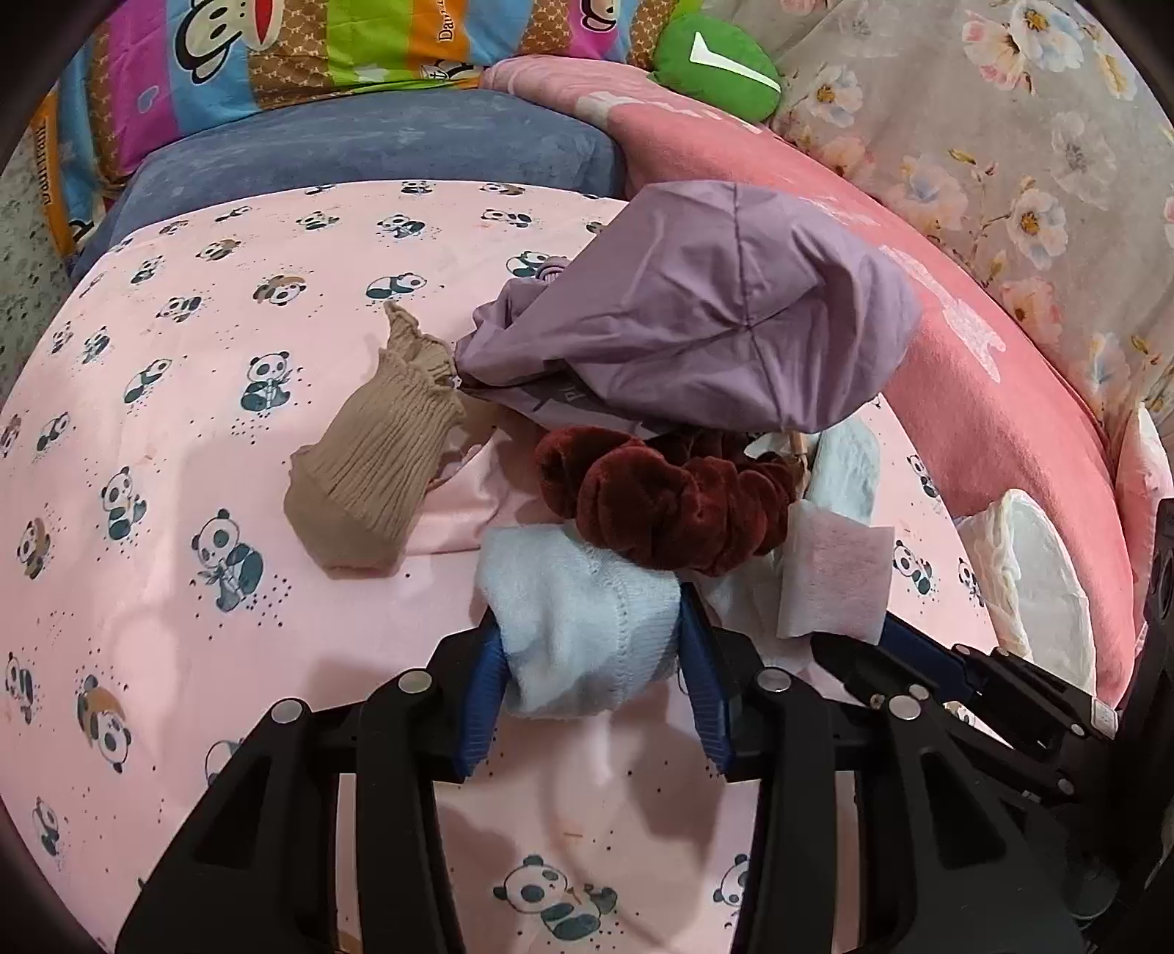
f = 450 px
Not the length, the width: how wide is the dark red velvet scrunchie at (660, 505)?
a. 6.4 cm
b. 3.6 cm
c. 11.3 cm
b
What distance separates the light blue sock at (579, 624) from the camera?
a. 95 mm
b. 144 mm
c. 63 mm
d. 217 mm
a
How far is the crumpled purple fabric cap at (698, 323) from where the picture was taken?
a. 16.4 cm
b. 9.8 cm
b
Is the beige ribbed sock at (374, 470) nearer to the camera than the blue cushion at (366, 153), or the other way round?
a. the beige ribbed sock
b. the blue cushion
a
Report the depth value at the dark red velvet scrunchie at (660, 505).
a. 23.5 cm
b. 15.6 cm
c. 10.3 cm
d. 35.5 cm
c
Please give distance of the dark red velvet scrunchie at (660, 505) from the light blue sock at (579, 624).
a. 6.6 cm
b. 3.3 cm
b
